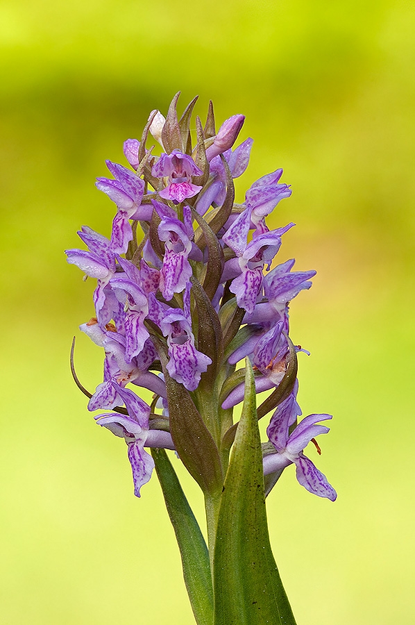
the lance-shaped leaf located at (x=191, y=432) depth estimate - 15.7 centimetres
the flower petal located at (x=314, y=478) → the individual orchid floret located at (x=297, y=446) length - 0.7 centimetres
depth of the individual orchid floret located at (x=297, y=446) - 16.4 centimetres
